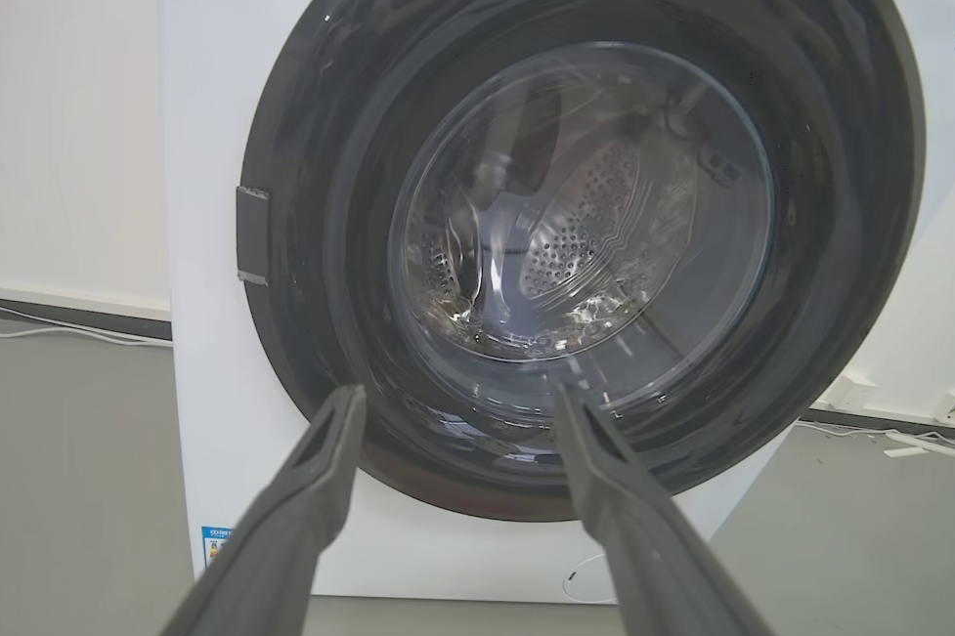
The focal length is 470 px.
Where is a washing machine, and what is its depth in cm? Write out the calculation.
Position in the image: (527, 192)
Edges: (172, 296), (886, 296)
Apparent size = 886 - 172 = 714 px
Real size: about 53.5 cm
Distance from the camera = focal length * real size / apparent size = 470 * 53.5 / 714 = 35.2 cm
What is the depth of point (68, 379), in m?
0.805
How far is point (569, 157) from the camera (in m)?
0.349
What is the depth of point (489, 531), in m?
0.498
